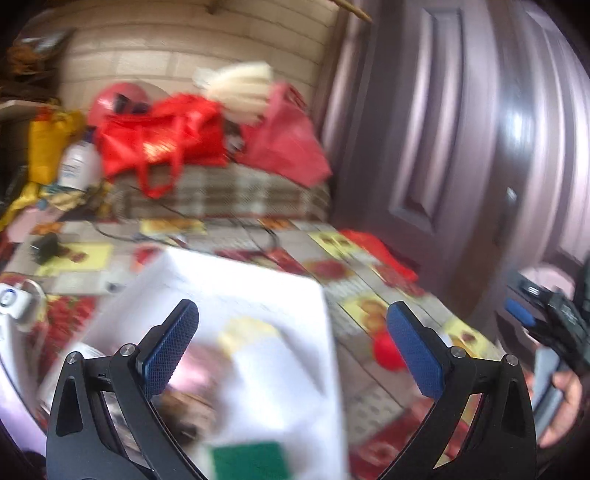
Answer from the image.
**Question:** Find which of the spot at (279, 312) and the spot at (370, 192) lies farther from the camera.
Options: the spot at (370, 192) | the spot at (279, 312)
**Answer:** the spot at (370, 192)

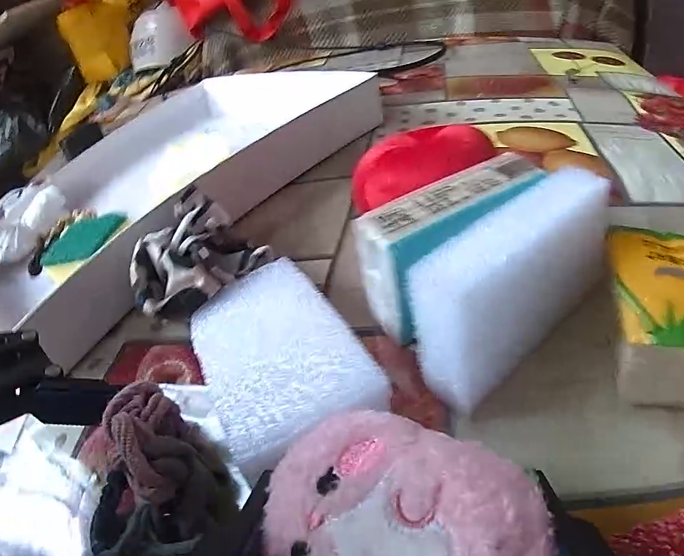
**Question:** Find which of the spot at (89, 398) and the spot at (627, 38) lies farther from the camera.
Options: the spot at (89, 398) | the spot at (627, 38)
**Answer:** the spot at (627, 38)

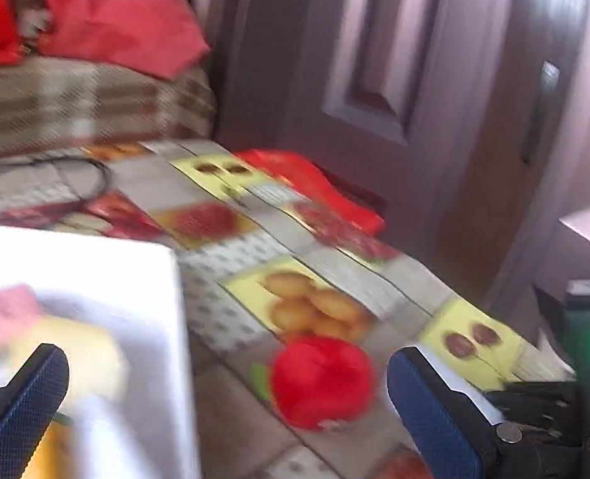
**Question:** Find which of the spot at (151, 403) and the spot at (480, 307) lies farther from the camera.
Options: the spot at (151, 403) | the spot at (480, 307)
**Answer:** the spot at (480, 307)

